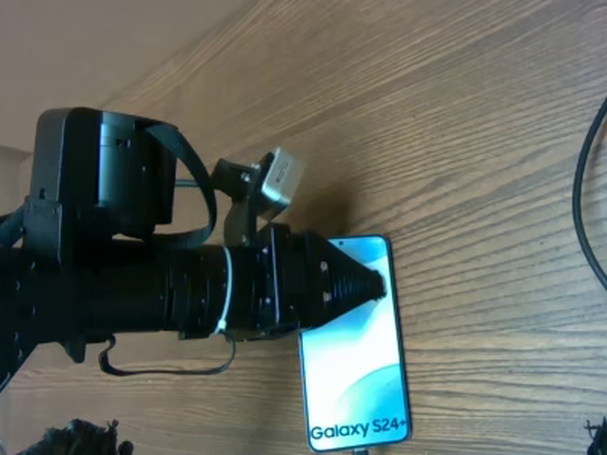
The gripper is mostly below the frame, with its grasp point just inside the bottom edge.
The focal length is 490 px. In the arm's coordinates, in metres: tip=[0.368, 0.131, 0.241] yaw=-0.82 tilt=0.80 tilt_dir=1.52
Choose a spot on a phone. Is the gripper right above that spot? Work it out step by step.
Phone: pixel (353, 362)
Spot straight below the gripper: (594, 365)
Gap right in the picture ≈ -0.163 m
Gap up in the picture ≈ -0.004 m
Picture right, in the arm's axes = (cos(yaw), sin(yaw)) = (cos(-0.82), sin(-0.82)) = (0.682, -0.731)
Picture up, in the arm's axes = (-sin(yaw), cos(yaw)) = (0.731, 0.682)
Move = gap right × picture right + gap up × picture up = -0.163 × (0.682, -0.731) + (-0.004) × (0.731, 0.682) = (-0.114, 0.116) m
Target = tip + move = (0.368, 0.131) + (-0.114, 0.116) = (0.254, 0.247) m
Length of the move = √((-0.114)² + 0.116²) = 0.163 m
Lined up (within 0.02 m)? 0.163 ≥ 0.02, so no
